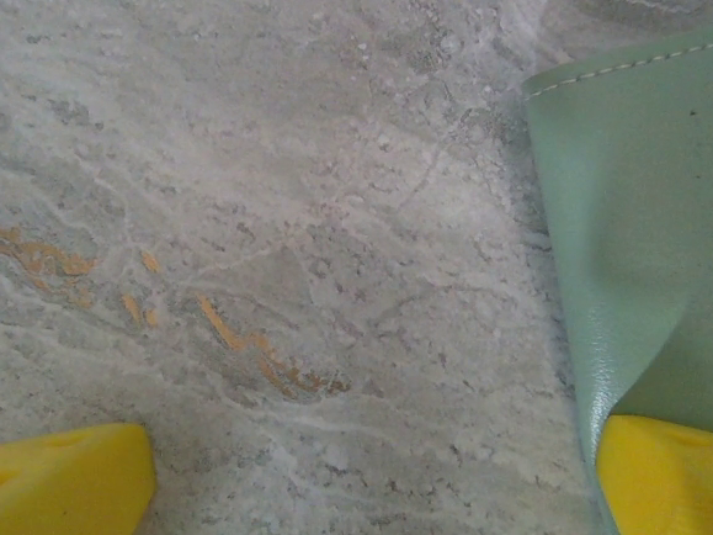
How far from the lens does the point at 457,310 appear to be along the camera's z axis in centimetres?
9.6

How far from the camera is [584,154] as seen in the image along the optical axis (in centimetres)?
8.3

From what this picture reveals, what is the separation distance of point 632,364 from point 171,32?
0.107 m

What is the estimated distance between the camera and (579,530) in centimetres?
9.6

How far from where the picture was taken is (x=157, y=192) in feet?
0.310

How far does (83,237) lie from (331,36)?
6.3 centimetres

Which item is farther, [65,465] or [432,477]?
[432,477]

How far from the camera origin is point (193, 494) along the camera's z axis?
0.308 ft

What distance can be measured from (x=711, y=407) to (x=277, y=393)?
77 mm

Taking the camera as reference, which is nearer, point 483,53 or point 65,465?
point 65,465

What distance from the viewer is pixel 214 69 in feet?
0.312

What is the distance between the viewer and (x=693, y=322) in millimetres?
80

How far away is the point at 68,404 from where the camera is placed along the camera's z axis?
9.4cm

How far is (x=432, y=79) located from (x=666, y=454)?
77mm

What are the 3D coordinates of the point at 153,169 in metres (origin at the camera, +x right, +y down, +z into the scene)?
(-0.040, -0.019, 0.095)

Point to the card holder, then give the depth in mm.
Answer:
[654, 210], 81 mm

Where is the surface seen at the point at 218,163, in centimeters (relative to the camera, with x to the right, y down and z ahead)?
(-2.7, -2.0, 9.5)
